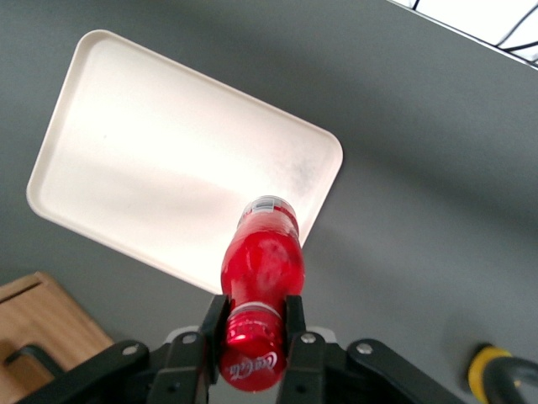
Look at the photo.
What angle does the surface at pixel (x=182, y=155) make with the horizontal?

0 deg

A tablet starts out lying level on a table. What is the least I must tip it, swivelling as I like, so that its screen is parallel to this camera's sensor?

7 deg

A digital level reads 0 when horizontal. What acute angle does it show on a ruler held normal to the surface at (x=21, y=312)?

1 deg

